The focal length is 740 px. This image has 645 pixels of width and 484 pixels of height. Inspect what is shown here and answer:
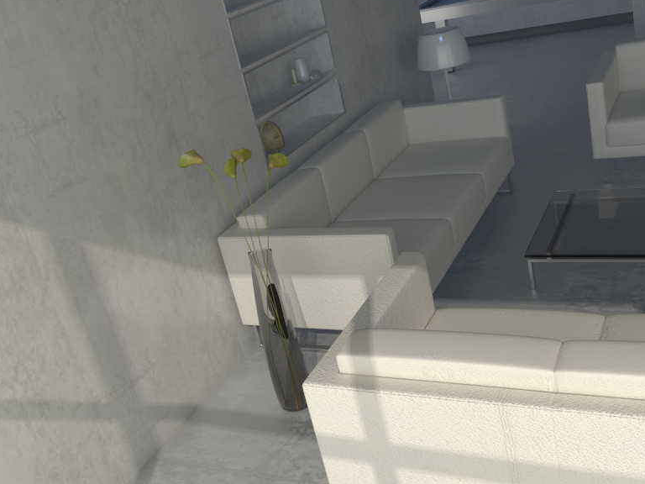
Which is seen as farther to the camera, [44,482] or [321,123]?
[321,123]

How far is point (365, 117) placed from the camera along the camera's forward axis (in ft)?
14.0

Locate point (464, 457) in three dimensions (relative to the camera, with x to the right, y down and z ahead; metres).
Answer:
(0.35, 0.54, 1.88)

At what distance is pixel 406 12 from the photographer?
17.0 feet

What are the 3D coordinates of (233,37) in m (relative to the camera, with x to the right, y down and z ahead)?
(-0.41, -0.93, 3.36)

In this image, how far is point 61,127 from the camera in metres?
2.49

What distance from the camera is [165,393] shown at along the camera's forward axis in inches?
116

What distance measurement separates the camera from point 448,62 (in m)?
4.68

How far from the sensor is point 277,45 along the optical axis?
3856 mm

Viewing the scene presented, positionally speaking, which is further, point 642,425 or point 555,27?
point 555,27

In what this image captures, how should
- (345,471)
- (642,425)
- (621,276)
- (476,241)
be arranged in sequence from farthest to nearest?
1. (476,241)
2. (621,276)
3. (345,471)
4. (642,425)

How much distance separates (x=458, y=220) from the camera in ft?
11.5

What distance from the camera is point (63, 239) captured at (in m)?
2.50

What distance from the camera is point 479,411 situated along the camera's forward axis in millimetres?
1791

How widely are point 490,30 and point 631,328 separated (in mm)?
7154

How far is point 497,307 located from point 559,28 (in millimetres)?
6124

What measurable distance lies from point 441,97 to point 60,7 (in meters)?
4.98

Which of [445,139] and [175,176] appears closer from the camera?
[175,176]

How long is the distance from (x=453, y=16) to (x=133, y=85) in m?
4.39

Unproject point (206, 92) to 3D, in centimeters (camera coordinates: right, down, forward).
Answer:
(-50, -64, 319)

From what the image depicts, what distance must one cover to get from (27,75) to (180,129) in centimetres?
77

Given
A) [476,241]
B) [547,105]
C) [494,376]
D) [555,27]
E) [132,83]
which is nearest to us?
[494,376]

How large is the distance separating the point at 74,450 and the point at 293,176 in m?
1.60
